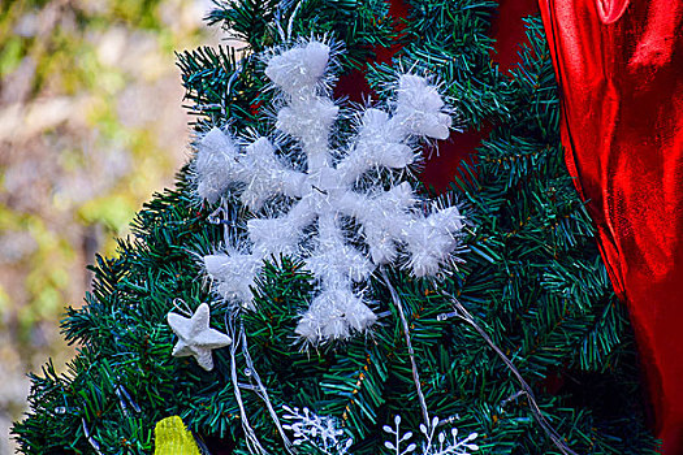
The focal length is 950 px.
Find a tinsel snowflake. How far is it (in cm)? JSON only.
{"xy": [328, 194], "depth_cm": 95.1}
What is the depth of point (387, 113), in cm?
94.6
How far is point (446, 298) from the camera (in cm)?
90.8
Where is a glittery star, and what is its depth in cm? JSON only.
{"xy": [197, 337], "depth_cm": 91.3}
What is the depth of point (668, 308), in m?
0.890
